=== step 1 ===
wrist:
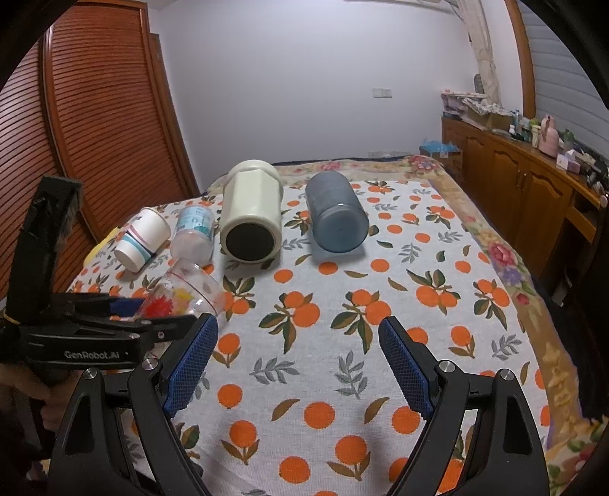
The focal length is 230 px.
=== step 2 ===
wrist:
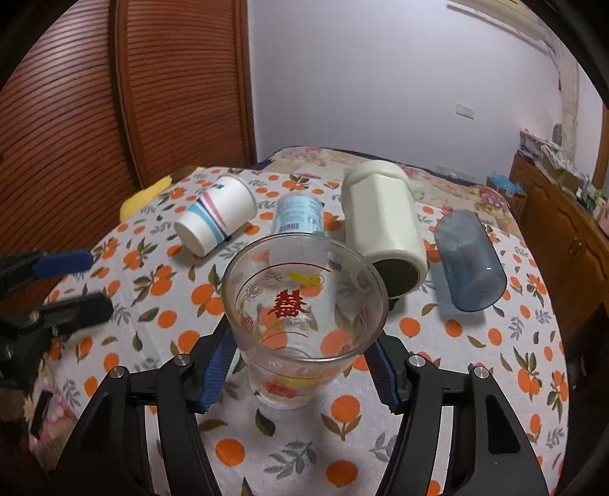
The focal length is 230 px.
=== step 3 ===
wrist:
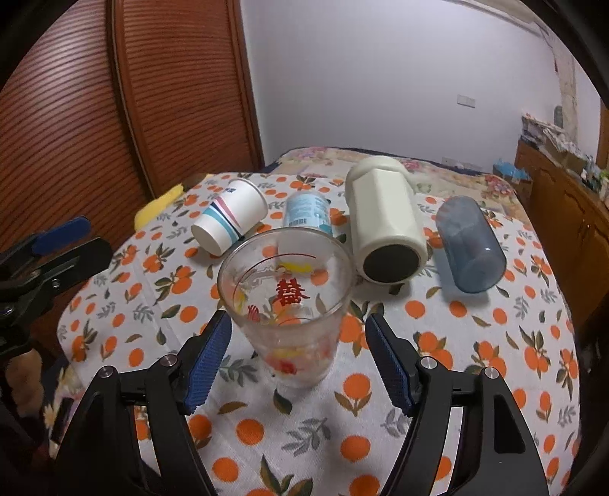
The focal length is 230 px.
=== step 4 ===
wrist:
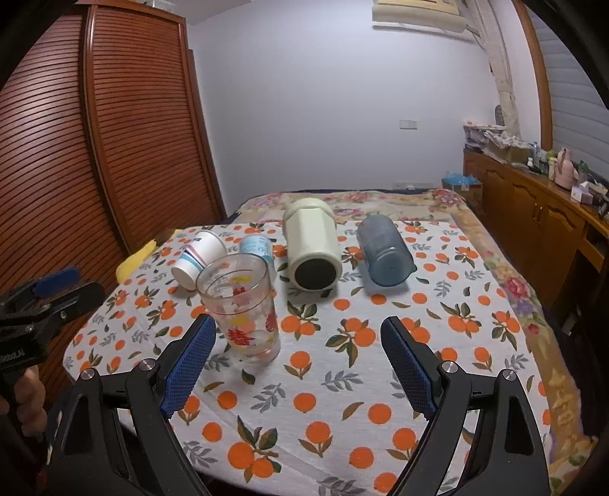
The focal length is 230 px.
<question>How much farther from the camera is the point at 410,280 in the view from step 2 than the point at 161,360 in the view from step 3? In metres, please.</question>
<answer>0.110 m.</answer>
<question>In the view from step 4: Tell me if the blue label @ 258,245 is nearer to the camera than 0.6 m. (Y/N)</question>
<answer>Y.</answer>
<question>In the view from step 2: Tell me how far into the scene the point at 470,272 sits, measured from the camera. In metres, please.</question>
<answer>About 0.168 m.</answer>
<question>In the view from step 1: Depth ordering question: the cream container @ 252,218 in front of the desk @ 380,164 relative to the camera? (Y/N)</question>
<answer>Y.</answer>
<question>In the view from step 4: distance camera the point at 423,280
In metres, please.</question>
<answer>About 0.299 m.</answer>
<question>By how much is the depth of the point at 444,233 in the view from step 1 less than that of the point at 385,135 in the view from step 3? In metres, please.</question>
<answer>1.525 m.</answer>
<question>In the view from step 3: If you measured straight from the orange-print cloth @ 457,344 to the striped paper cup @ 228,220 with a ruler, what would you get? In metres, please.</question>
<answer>About 0.269 m.</answer>
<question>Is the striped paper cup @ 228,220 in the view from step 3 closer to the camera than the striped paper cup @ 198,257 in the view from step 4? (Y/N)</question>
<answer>Y.</answer>
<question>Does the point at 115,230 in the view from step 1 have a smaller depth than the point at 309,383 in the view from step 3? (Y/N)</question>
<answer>N.</answer>
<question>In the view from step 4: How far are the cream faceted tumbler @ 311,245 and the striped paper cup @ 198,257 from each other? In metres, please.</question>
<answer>About 0.180 m.</answer>
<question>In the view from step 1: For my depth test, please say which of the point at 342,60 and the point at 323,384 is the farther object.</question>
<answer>The point at 342,60.</answer>
